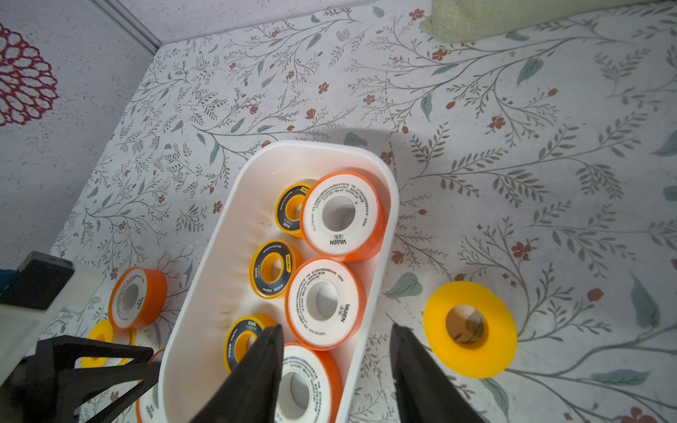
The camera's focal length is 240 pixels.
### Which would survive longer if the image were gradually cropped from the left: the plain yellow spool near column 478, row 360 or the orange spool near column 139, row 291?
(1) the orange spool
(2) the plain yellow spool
2

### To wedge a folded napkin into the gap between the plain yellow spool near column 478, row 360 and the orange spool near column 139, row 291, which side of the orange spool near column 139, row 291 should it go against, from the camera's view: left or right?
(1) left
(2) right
2

